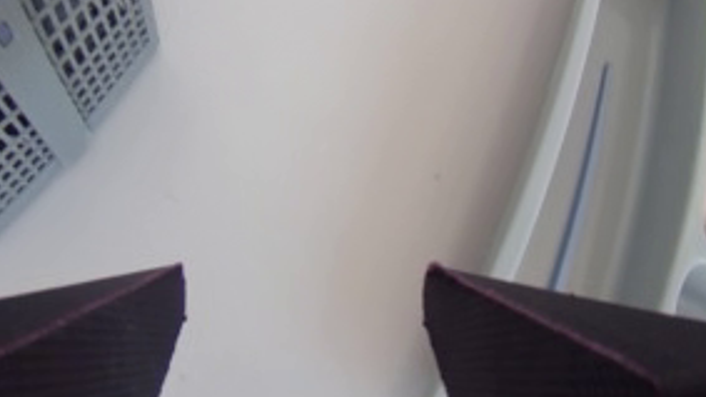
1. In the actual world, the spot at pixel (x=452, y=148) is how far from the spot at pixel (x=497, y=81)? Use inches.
2.0 in
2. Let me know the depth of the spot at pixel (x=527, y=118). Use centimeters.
29.1 cm
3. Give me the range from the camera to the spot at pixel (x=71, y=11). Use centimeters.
17.8 cm
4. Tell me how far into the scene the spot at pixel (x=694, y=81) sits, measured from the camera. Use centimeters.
27.0 cm
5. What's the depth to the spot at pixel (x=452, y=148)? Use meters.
0.278 m
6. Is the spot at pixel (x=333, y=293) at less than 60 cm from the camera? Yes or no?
yes
